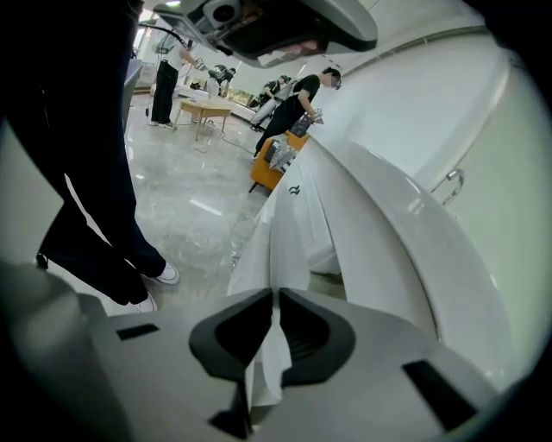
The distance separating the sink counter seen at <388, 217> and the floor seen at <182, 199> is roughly 1.072 m.
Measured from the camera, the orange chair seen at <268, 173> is 1.079 m away.
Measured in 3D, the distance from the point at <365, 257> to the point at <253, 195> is 1.220 m.
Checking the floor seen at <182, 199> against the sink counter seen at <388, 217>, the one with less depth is the sink counter.
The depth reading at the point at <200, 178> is 1.031 m.
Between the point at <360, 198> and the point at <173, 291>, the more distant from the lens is the point at <173, 291>.
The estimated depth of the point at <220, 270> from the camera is 0.671 m.
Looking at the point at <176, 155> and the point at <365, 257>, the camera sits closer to the point at <365, 257>.
